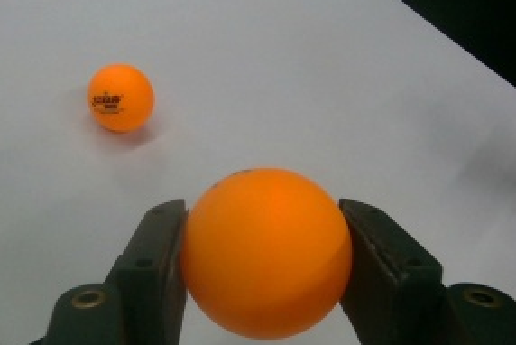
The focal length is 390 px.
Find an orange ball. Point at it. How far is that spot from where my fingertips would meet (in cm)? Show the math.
Where the fingertips would meet: pixel (257, 233), depth ≈ 11.4 cm
Orange ball: pixel (121, 94), depth ≈ 22.4 cm
Forward = object depth - fingertip depth = 22.4 - 11.4 = 11.0 cm
Right of the fingertips ≈ -6.8 cm
Down from the fingertips ≈ -7.2 cm
Total distance = √(forward² + right² + down²) = √(11.0² + (-6.8)² + (-7.2)²) = 14.8 cm
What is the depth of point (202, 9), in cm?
35.7
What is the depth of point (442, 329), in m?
0.061
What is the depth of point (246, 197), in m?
0.075
